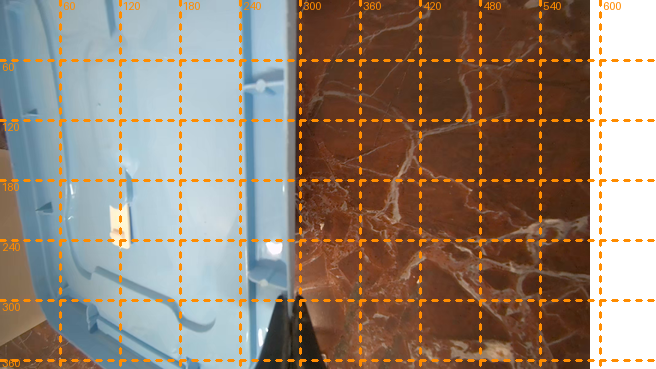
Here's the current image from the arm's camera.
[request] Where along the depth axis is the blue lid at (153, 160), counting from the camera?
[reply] 12.3cm
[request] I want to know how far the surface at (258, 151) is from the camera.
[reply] 9.5cm
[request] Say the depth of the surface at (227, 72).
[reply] 9.5cm
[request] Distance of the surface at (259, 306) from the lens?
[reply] 10.4cm
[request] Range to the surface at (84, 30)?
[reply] 13.0cm
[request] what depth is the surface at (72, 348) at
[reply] 26.4cm
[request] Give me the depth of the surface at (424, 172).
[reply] 19.7cm
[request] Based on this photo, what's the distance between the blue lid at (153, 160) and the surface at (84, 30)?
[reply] 9.1cm
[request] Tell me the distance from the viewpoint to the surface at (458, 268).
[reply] 19.3cm
